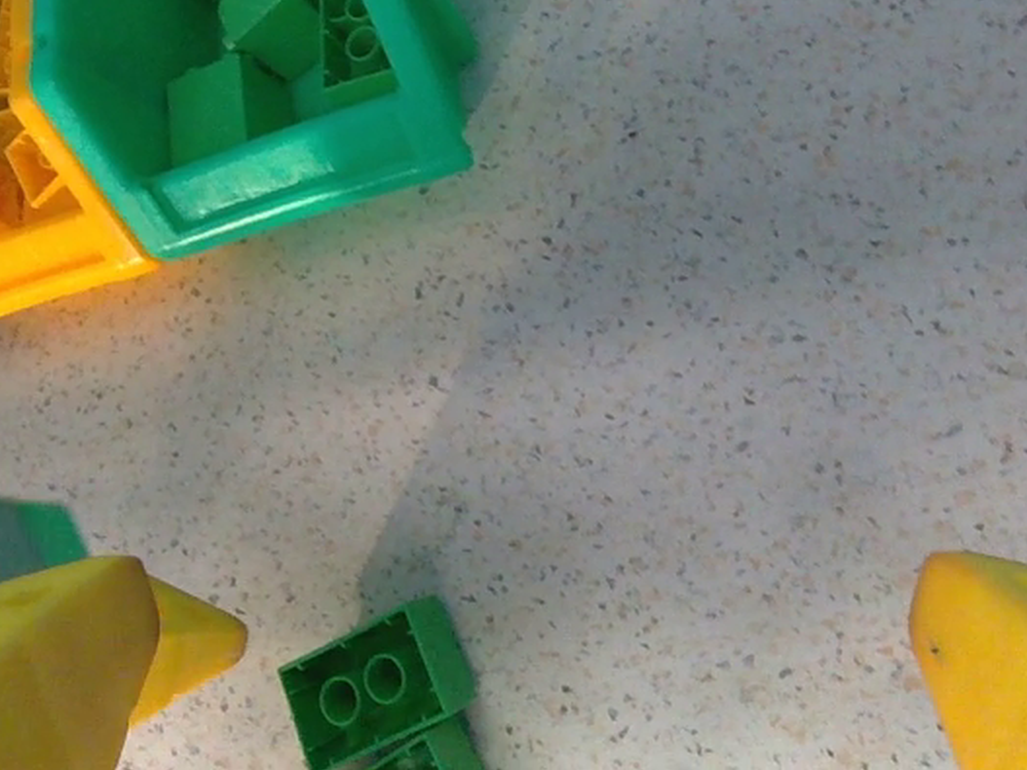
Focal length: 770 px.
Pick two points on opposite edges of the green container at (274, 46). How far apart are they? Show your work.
True span: about 13.8 cm
Edge pixels: (34, 46), (474, 46)
Span in pixels = 474 - 34 = 440 px
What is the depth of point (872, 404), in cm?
20.4
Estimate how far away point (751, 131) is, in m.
0.231
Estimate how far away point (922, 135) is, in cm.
21.3
